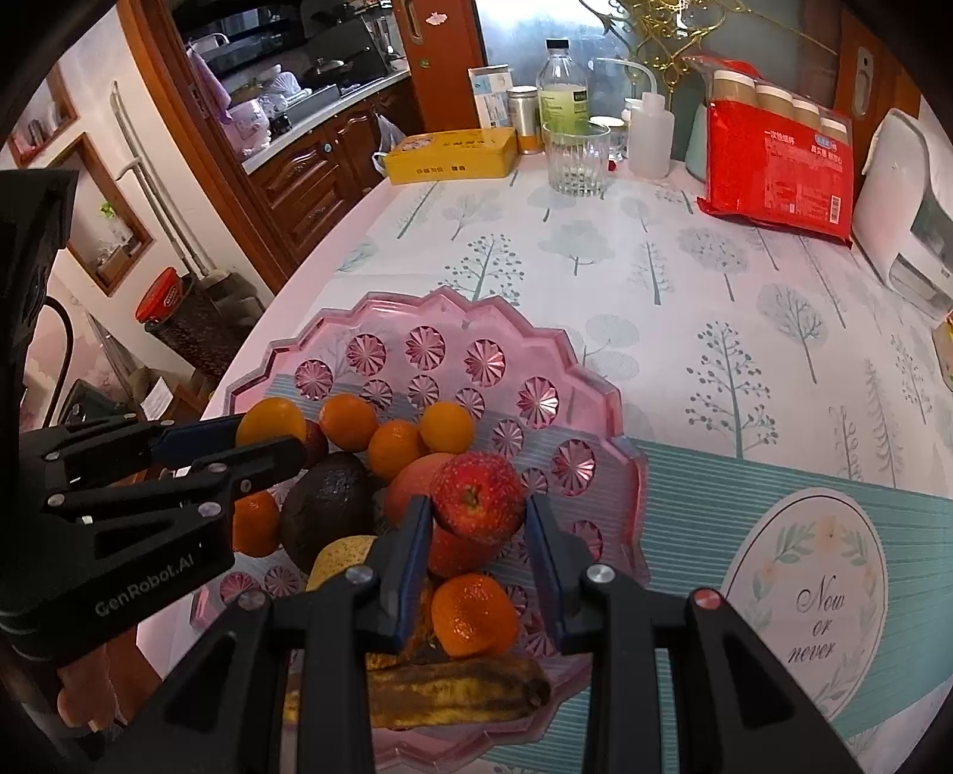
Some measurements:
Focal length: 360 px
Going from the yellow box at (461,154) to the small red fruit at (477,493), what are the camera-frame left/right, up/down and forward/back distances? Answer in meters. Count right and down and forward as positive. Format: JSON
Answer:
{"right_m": 0.021, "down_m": 0.370, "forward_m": -0.294}
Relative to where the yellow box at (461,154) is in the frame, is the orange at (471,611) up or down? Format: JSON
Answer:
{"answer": "down"}
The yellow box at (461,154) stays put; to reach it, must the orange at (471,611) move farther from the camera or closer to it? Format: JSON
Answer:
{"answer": "farther"}
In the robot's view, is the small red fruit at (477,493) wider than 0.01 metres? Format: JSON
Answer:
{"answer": true}
